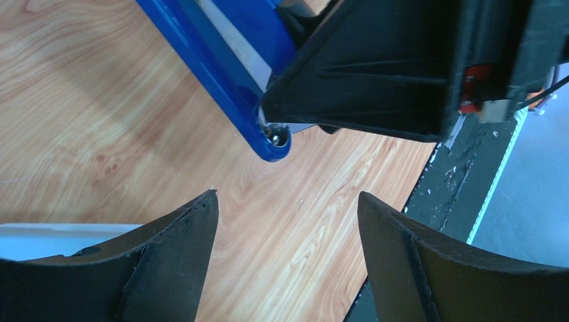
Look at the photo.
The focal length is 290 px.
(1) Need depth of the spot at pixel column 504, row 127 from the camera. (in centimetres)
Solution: 42 cm
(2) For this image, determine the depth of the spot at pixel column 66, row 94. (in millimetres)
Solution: 207 mm
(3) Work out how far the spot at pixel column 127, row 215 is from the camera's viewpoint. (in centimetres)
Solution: 22 cm
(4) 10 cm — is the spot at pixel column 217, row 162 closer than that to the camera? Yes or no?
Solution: no
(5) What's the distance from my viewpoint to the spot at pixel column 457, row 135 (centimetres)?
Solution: 38 cm
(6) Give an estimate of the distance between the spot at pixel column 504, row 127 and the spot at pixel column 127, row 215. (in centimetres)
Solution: 49 cm
